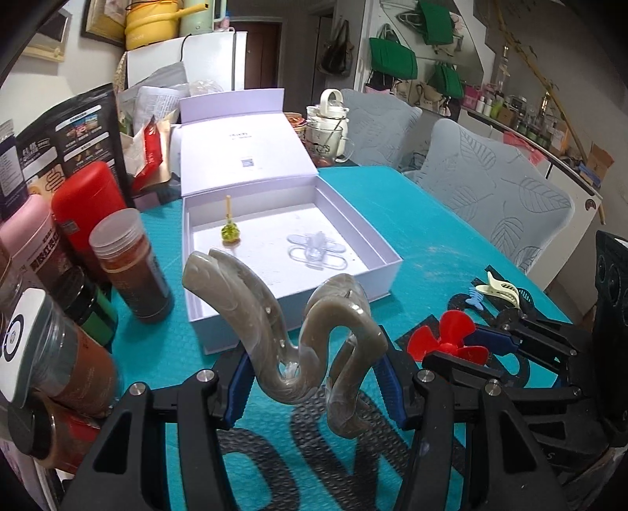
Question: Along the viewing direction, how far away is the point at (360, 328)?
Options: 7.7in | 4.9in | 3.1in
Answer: 3.1in

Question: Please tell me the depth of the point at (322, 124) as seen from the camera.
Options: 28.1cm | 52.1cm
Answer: 52.1cm

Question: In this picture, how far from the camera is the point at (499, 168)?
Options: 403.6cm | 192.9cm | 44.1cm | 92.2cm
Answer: 44.1cm

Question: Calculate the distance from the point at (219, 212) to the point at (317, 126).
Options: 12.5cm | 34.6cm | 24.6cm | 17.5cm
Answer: 34.6cm

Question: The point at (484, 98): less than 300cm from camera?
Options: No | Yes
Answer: Yes

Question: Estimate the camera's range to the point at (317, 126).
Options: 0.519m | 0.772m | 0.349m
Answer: 0.519m

